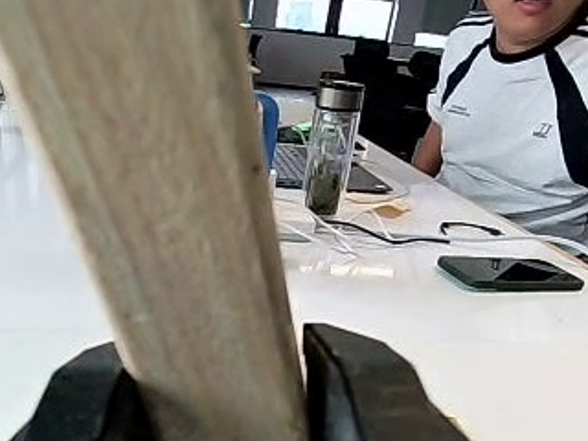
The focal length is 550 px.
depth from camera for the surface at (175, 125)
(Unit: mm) 65 millimetres
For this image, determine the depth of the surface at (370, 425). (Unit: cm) 6.4 centimetres
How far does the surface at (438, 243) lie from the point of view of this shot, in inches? 27.6 inches
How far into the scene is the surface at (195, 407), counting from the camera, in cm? 7.3 centimetres
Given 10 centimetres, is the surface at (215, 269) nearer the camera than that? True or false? true
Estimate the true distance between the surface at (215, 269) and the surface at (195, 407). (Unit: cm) 2.0 centimetres
